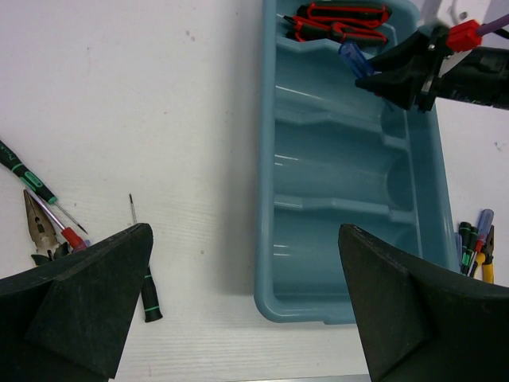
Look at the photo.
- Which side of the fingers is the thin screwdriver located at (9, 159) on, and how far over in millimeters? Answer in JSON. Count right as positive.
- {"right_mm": -249}
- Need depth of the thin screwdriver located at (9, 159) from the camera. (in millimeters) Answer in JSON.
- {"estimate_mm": 317}
